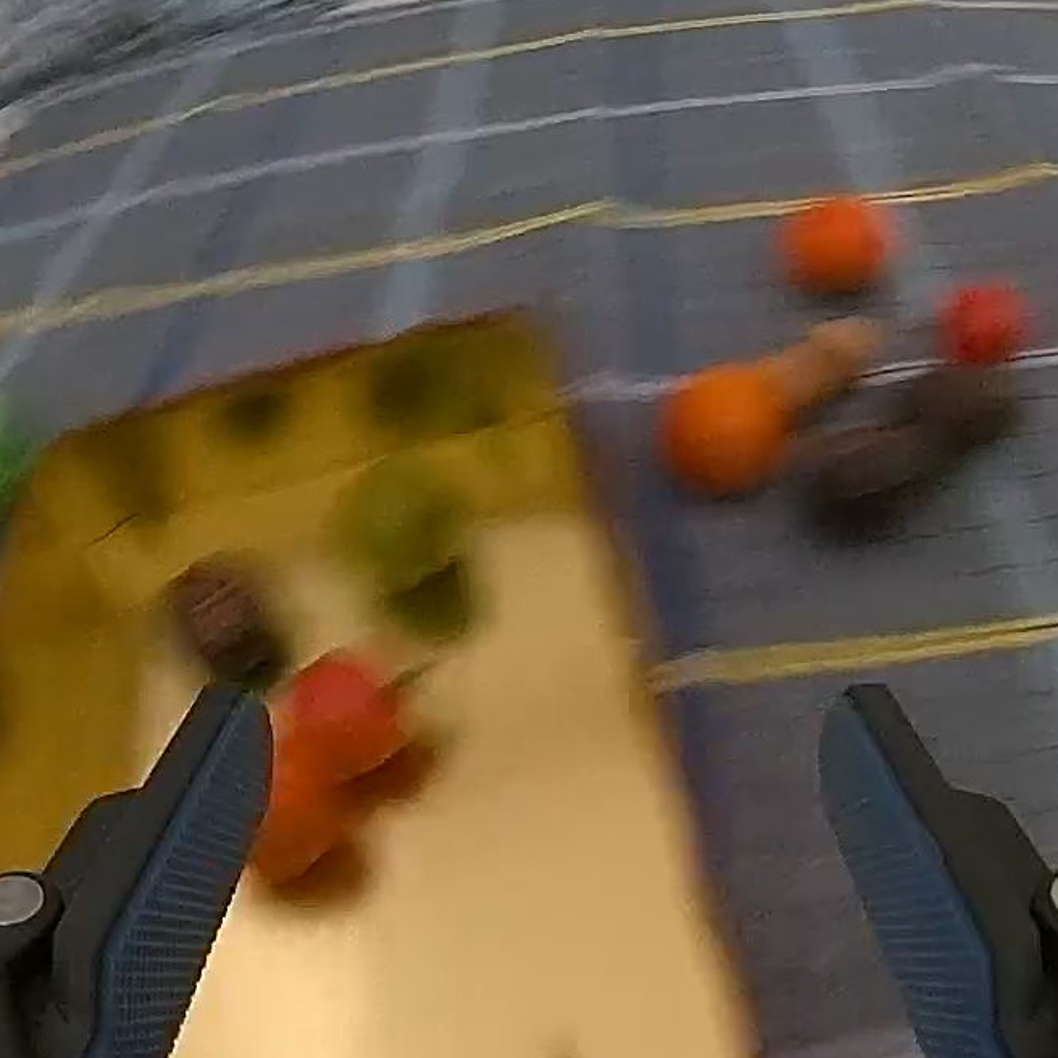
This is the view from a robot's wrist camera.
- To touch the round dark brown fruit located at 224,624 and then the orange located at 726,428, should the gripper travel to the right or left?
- right
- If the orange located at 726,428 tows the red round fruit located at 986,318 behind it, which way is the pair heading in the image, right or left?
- left
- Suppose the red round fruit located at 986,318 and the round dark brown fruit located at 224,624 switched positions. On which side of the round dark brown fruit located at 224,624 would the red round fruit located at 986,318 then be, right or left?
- left
